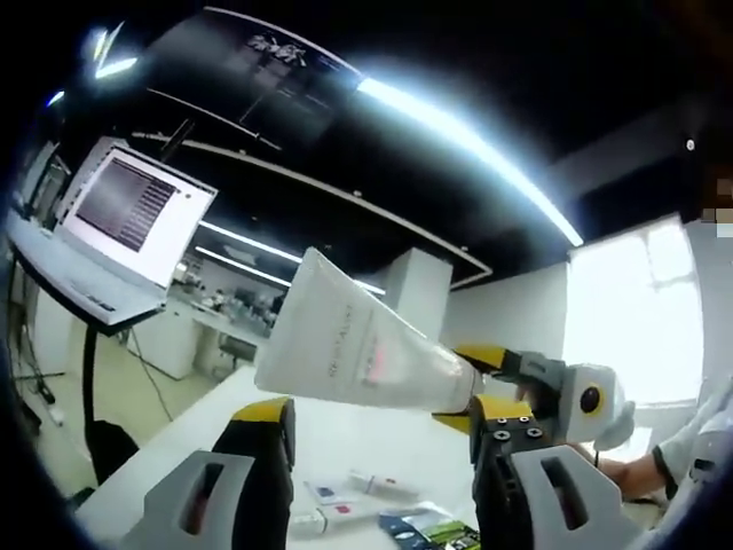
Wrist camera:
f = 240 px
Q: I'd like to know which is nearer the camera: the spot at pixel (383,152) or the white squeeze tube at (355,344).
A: The white squeeze tube at (355,344).
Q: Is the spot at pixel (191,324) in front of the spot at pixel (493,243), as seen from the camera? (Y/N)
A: Y.
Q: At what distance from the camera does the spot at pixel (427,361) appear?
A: About 0.4 ft.
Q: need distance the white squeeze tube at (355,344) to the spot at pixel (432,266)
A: About 11.2 ft.
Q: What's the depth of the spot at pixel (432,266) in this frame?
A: About 11.2 ft.
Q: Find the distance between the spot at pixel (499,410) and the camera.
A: About 0.3 ft.
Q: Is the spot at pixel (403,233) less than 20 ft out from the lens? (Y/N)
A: Y.
